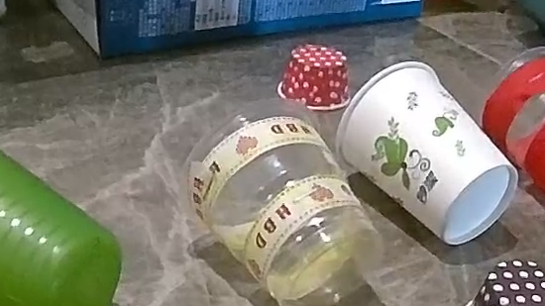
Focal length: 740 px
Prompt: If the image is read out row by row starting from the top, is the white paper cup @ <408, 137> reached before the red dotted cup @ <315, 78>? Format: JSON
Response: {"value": "no"}

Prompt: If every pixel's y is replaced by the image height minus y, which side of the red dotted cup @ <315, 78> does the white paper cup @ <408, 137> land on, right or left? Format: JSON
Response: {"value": "right"}

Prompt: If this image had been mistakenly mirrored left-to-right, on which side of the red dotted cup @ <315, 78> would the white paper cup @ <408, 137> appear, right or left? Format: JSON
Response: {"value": "left"}

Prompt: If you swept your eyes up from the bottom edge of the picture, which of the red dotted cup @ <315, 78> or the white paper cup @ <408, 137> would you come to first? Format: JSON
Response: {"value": "the white paper cup"}

